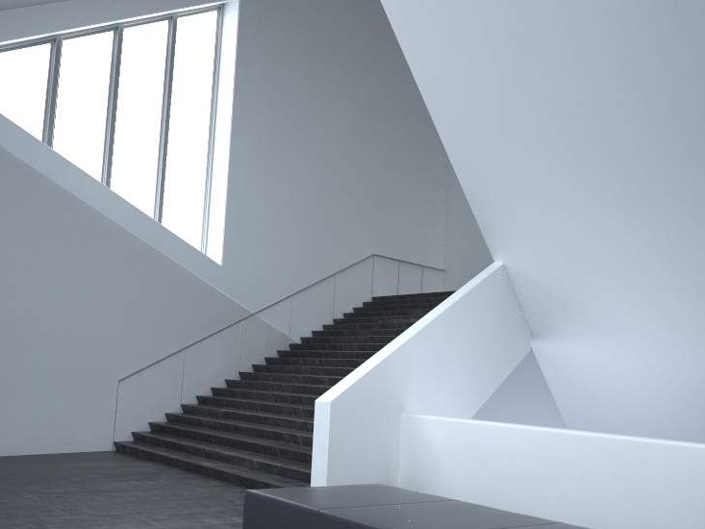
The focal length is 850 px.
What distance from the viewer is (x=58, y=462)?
13503 millimetres

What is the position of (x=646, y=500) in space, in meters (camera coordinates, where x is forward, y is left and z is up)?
(8.45, -2.94, -2.36)

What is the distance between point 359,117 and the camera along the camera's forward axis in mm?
21759

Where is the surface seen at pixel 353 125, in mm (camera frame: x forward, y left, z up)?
(21560, -27, 3508)

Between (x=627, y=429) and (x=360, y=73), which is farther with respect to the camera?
(x=360, y=73)

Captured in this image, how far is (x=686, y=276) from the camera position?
11.7m

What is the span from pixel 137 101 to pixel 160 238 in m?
2.83

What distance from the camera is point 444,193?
24.8m

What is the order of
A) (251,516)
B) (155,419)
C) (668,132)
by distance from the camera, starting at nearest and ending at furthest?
(251,516)
(668,132)
(155,419)

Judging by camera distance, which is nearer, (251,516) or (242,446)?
(251,516)

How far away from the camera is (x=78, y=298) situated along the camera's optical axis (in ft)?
49.9

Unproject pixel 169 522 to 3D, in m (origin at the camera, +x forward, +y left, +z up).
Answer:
(8.77, 1.87, -2.65)

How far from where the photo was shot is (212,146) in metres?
18.5

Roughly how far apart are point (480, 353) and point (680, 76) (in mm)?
6475

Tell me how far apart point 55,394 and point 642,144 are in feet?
34.1

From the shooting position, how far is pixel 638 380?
15.0 meters

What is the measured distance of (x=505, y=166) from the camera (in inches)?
507

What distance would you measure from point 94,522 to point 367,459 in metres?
3.65

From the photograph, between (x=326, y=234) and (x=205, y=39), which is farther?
(x=326, y=234)

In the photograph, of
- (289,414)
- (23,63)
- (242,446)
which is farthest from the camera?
(23,63)

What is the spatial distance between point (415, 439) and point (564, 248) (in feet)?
13.5

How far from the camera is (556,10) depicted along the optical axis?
966 centimetres

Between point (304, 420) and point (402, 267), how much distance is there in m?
10.3
